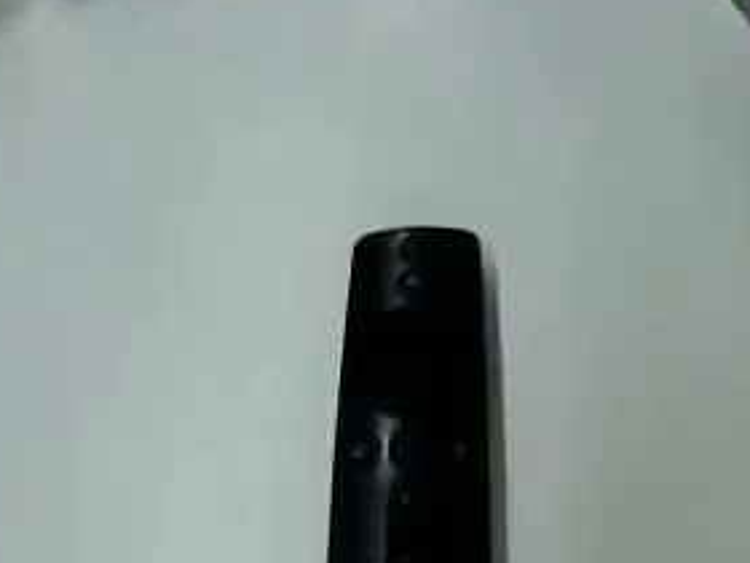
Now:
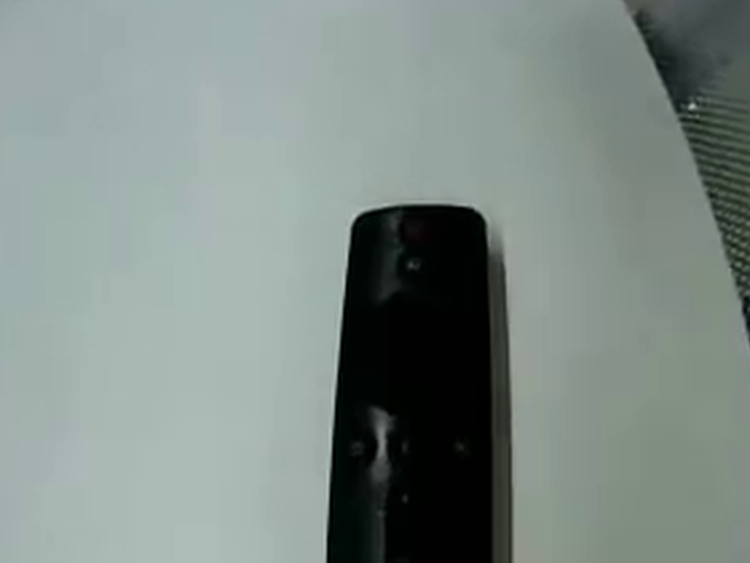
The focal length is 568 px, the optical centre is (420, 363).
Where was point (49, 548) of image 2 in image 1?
[261, 556]
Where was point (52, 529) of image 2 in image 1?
[267, 535]
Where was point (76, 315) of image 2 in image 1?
[302, 300]
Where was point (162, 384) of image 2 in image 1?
hidden
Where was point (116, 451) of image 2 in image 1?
hidden
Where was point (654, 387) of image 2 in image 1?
out of view
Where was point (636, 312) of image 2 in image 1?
out of view
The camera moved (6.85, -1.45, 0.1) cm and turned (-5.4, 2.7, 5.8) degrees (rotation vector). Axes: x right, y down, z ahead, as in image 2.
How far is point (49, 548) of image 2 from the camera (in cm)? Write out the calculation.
Match in image 1: (261, 556)
Lens distortion: too large to triangulate
Depth ≈ 13.7 cm
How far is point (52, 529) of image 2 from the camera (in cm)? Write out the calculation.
Match in image 1: (267, 535)
Lens distortion: too large to triangulate
Depth ≈ 13.9 cm
